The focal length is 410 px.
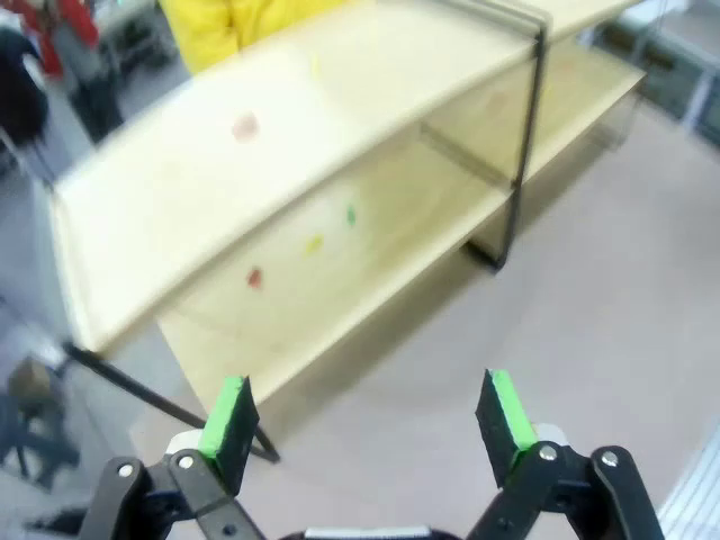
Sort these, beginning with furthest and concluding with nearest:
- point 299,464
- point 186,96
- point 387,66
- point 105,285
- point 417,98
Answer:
1. point 299,464
2. point 186,96
3. point 387,66
4. point 417,98
5. point 105,285

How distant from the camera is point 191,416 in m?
0.297

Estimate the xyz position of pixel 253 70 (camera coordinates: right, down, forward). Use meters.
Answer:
(-0.091, -0.177, 0.312)

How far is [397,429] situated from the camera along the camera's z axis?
48.3 centimetres

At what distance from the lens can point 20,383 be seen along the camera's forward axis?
1377mm

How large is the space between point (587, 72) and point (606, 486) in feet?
2.220

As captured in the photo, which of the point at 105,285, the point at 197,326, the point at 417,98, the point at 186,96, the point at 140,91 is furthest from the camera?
the point at 140,91

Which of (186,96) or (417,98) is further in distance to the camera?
(186,96)

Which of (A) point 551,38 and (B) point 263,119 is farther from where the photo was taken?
(A) point 551,38

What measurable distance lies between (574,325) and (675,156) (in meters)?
0.480

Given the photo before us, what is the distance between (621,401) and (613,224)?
0.293 meters

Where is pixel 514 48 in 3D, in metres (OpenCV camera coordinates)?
(0.124, -0.182, 0.276)

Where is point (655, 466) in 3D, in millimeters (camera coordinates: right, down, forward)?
(381, 245, 386)

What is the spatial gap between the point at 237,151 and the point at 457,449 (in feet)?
1.340

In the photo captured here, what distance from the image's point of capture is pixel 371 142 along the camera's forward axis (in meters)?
0.246

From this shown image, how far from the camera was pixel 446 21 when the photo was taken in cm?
30.7

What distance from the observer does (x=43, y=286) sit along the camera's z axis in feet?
6.370

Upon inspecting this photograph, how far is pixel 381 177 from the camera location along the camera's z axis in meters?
0.483

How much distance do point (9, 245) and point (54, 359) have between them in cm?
134.3

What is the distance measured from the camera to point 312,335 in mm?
391

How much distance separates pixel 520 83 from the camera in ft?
1.757

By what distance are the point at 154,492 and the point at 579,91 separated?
67.0 centimetres
